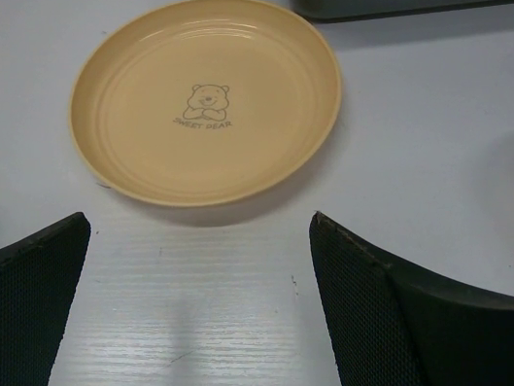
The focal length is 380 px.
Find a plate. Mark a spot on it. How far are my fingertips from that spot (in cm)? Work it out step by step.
Where the fingertips would meet: at (196, 218), depth ≈ 14.9 cm
Plate: at (199, 104), depth ≈ 29.5 cm
Ahead = object depth − fingertip depth = 29.5 − 14.9 = 14.6 cm
Right of the fingertips ≈ -0.3 cm
Down from the fingertips ≈ -7.2 cm
Straight-line distance = √(ahead² + right² + down²) = √(14.6² + (-0.3)² + (-7.2)²) = 16.3 cm
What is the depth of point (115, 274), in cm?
23.9
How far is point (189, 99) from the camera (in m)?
0.298
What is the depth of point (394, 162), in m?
0.253
